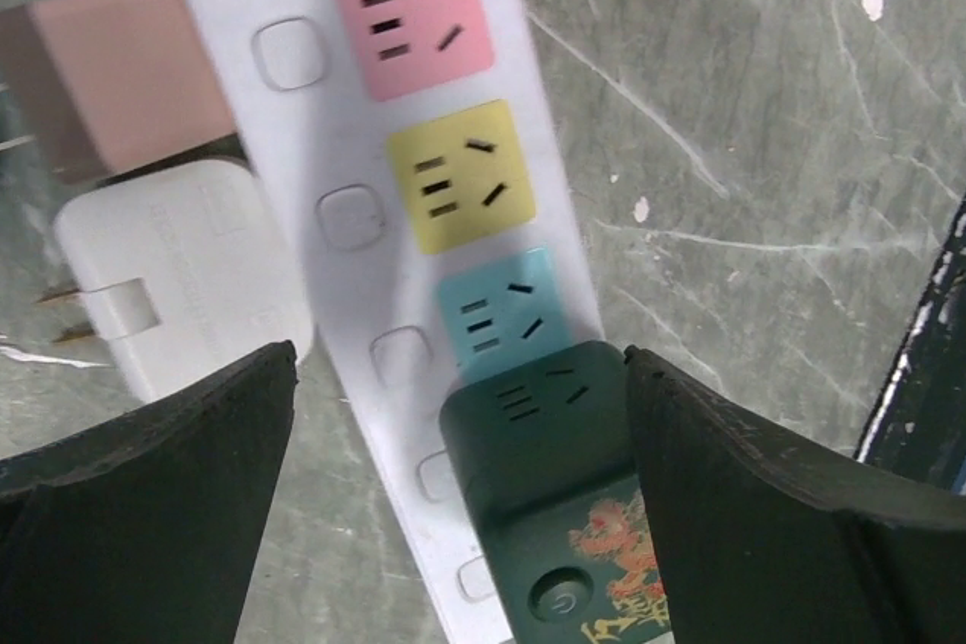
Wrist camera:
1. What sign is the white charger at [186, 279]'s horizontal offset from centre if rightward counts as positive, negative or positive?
negative
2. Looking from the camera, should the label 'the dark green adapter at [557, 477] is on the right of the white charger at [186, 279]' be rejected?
no
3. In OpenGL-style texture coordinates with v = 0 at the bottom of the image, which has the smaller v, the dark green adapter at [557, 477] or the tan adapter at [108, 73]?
the dark green adapter
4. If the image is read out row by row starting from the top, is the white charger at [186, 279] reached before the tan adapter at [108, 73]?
no
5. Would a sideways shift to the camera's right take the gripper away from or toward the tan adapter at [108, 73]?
away from
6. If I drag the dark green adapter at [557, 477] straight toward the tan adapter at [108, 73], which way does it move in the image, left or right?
left
